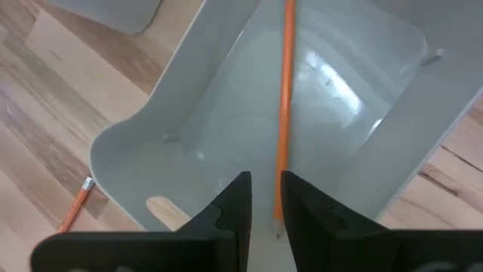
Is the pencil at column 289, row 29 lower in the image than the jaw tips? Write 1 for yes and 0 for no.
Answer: 0
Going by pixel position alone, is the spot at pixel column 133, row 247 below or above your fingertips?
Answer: below
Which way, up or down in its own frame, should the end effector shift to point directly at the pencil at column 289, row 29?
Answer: up
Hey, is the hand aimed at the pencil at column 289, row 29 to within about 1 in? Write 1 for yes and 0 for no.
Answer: 0
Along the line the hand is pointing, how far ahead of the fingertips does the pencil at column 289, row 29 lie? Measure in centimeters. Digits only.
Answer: 10.0
